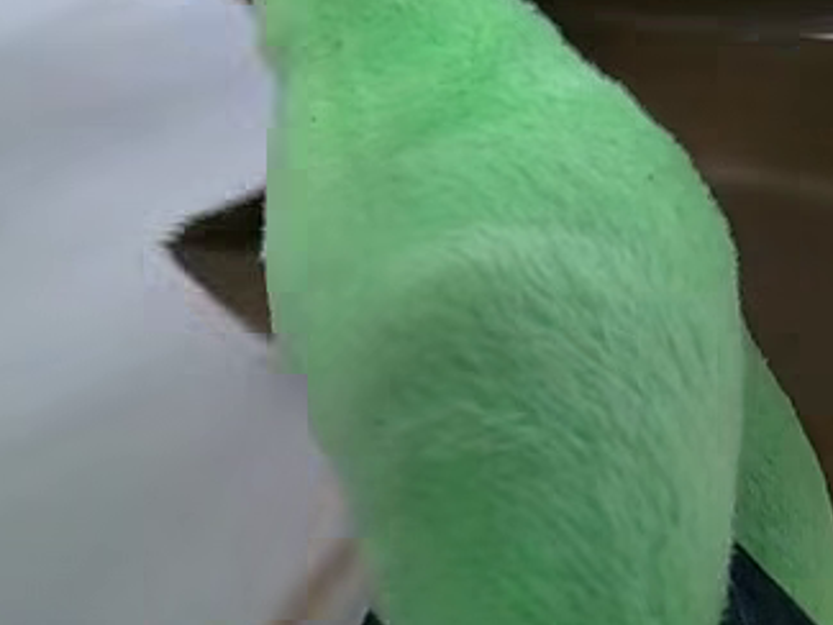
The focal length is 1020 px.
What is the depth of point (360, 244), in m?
0.067
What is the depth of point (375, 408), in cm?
6.1
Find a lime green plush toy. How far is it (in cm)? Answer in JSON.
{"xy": [508, 441], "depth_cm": 5.8}
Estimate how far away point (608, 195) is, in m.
0.064
